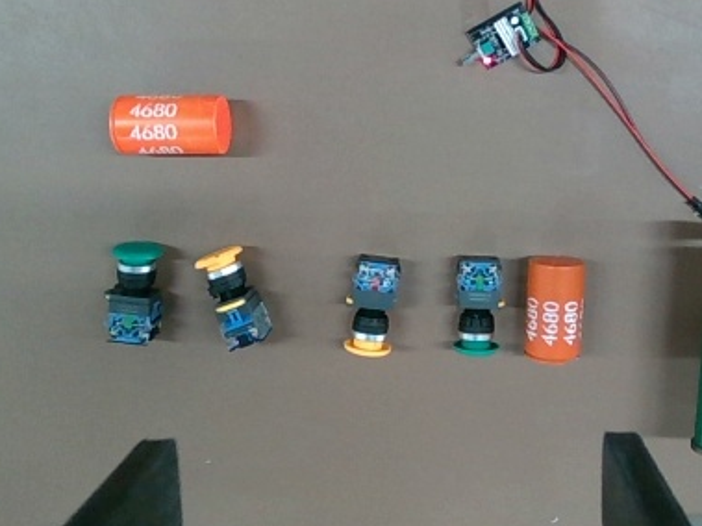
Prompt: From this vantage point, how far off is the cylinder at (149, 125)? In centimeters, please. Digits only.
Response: 54.3

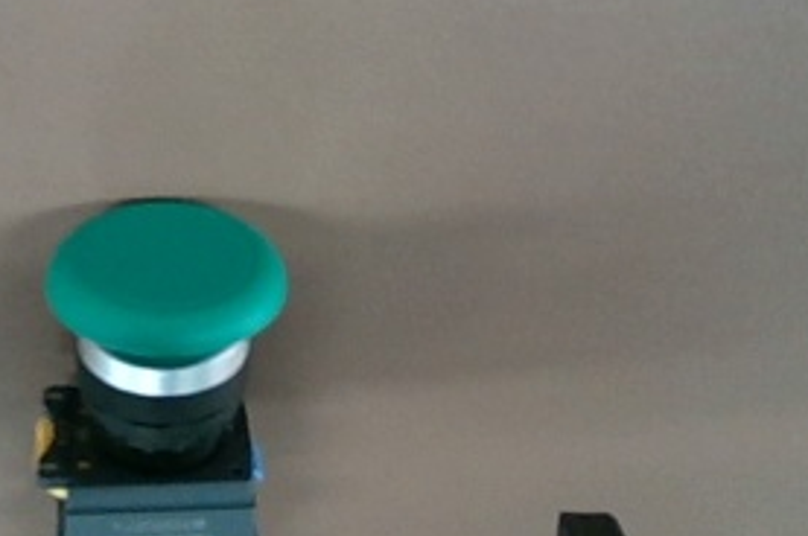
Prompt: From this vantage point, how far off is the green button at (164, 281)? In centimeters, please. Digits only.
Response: 18.2

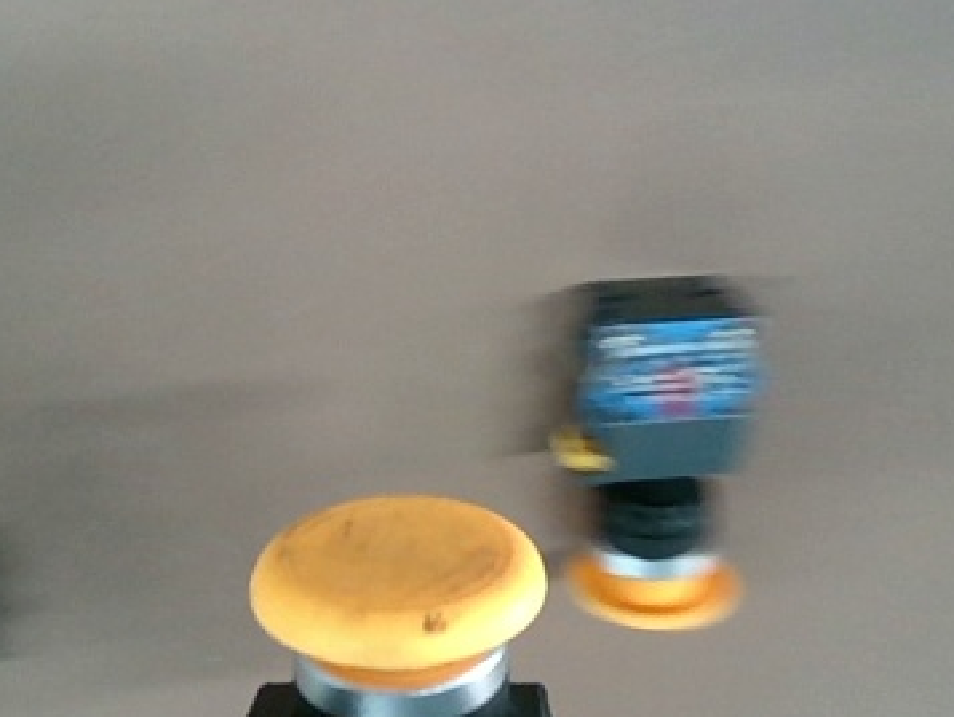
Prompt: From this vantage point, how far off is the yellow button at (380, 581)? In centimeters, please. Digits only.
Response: 12.9

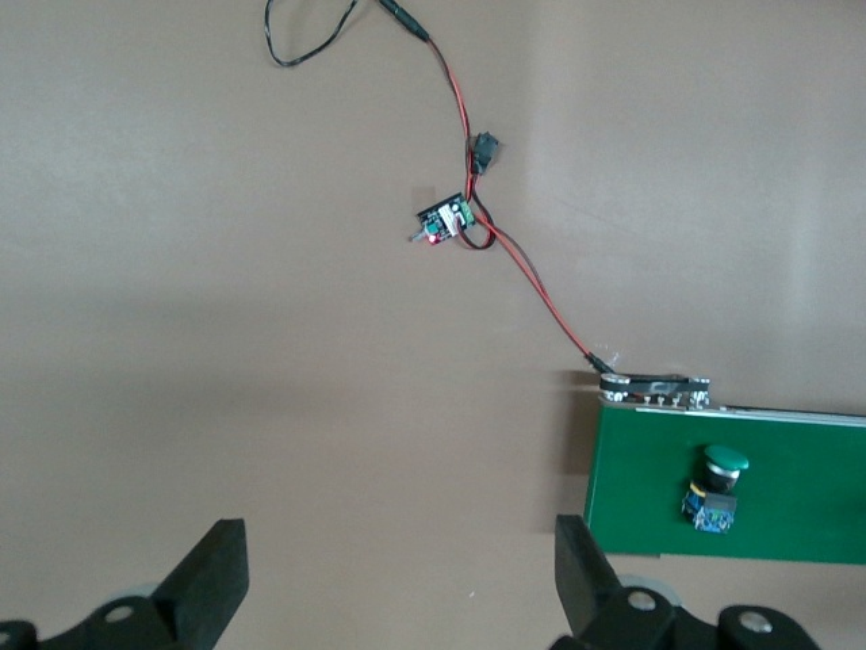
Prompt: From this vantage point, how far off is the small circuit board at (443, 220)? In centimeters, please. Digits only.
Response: 51.8

